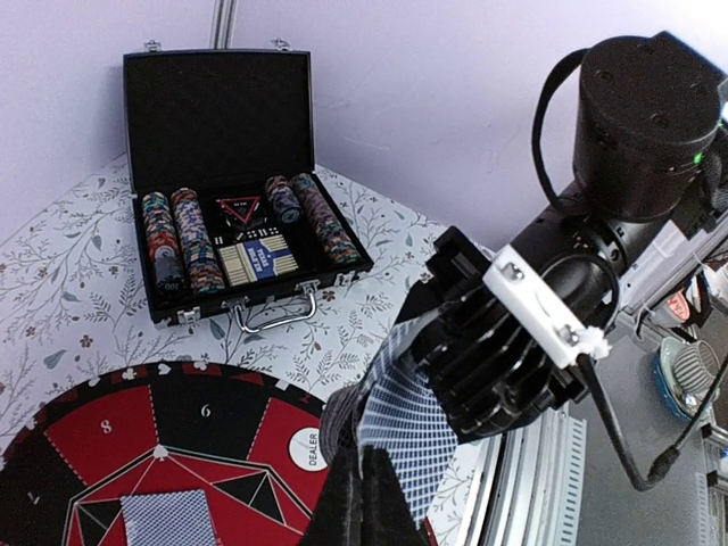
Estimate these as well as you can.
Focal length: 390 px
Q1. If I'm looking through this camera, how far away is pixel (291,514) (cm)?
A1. Roughly 32.0 cm from the viewpoint.

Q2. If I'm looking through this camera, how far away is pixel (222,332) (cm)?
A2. Roughly 43.1 cm from the viewpoint.

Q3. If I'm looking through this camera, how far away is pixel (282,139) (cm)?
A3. Roughly 59.0 cm from the viewpoint.

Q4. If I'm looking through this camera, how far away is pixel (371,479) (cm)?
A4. Roughly 7.5 cm from the viewpoint.

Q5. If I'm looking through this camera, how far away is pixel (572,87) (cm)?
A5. Roughly 49.2 cm from the viewpoint.

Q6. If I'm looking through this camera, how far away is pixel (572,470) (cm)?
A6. Roughly 42.7 cm from the viewpoint.

